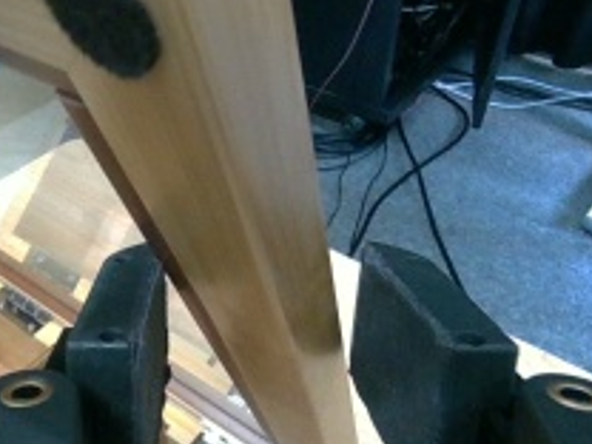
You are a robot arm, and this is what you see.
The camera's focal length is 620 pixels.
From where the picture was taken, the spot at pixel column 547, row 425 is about seven centimetres away.
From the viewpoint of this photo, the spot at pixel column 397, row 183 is one hundred fifty-four centimetres away.
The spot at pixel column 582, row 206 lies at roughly one hundred fifty centimetres from the camera.
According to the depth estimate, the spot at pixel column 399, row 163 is one hundred sixty centimetres from the camera.
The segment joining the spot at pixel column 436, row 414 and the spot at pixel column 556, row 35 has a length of two hundred nine centimetres.
